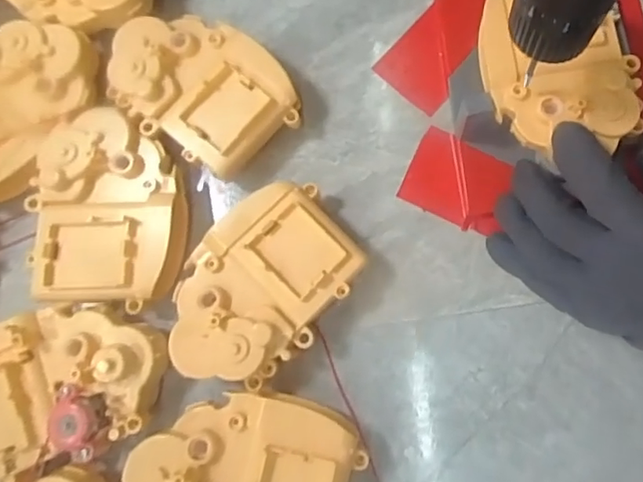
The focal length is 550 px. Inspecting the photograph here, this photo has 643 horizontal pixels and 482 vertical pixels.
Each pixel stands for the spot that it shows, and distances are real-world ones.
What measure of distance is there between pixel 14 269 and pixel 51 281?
52mm

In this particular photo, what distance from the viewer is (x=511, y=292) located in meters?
0.295

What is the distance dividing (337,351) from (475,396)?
0.076 metres

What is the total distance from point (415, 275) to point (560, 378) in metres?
0.092

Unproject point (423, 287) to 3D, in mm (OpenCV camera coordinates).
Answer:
(57, 25, 303)

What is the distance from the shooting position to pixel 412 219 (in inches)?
12.12

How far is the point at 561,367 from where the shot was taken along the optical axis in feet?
0.934

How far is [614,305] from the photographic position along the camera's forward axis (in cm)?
24.8

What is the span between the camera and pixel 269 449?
27.4 cm

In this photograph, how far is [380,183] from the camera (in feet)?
1.031

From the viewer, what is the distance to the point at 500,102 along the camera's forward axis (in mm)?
255

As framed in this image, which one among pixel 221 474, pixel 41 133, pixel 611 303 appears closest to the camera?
pixel 611 303

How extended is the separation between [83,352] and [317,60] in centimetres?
19.5

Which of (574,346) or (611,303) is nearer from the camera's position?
(611,303)

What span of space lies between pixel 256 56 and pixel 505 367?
21.5cm

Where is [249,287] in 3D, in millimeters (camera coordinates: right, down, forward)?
(-33, 21, 290)

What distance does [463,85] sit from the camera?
30.2 centimetres

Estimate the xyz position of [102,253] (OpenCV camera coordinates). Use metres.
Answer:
(-0.107, 0.004, 0.306)

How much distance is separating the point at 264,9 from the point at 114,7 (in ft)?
0.269

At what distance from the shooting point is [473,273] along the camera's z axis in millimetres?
298

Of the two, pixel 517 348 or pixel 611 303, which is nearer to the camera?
pixel 611 303

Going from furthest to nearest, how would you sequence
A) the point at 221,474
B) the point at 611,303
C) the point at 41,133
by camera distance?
1. the point at 41,133
2. the point at 221,474
3. the point at 611,303
